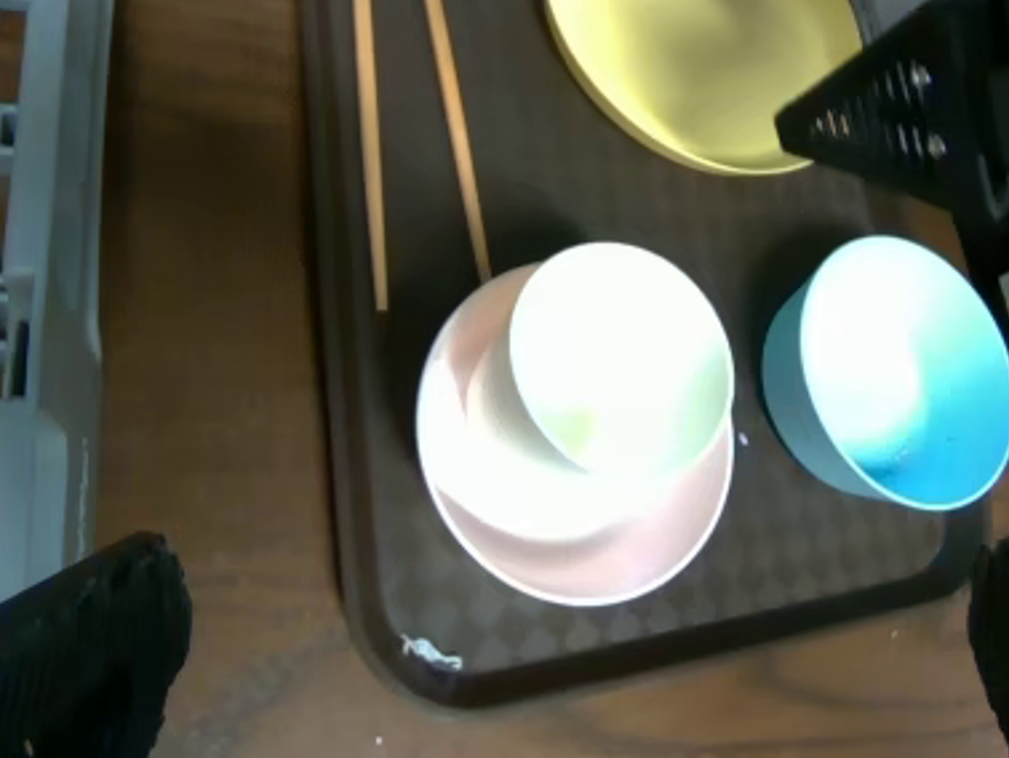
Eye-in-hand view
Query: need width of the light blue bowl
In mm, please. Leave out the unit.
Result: 120
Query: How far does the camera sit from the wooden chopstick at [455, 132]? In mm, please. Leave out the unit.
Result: 368
